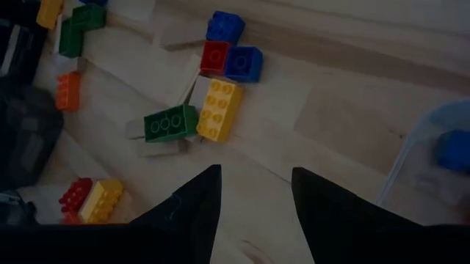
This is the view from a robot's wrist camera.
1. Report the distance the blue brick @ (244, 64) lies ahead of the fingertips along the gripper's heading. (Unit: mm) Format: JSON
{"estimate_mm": 158}
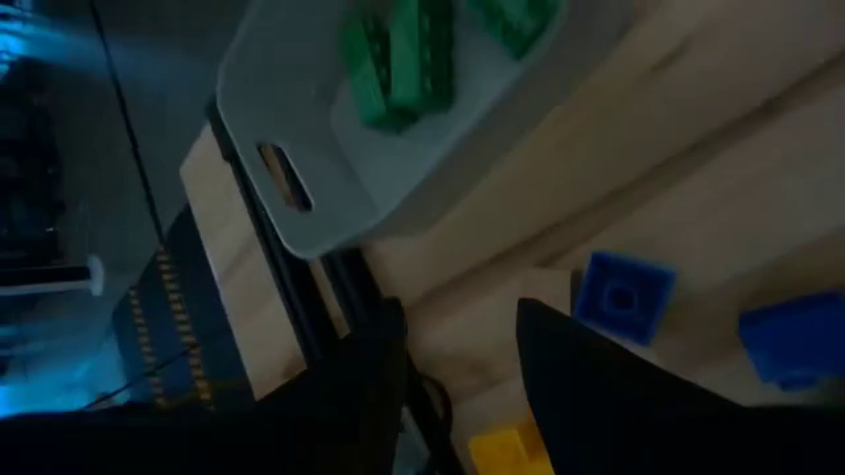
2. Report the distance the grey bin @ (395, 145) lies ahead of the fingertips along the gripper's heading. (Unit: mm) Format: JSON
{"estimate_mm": 184}
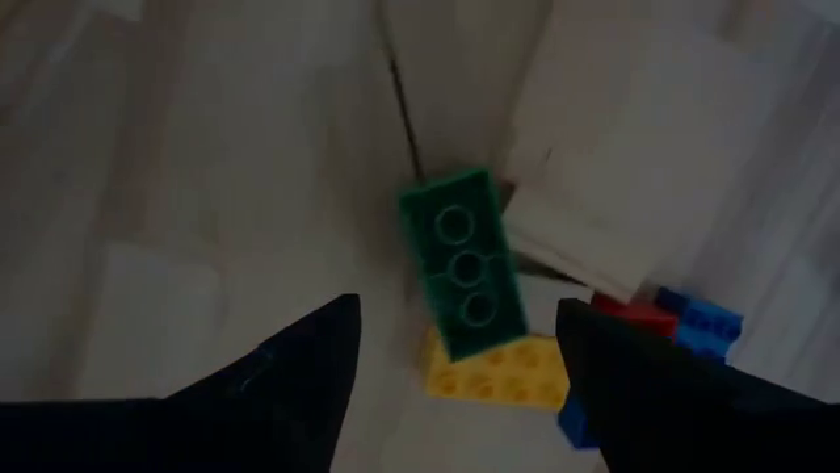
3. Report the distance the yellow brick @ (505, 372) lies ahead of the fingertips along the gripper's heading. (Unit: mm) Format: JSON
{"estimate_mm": 52}
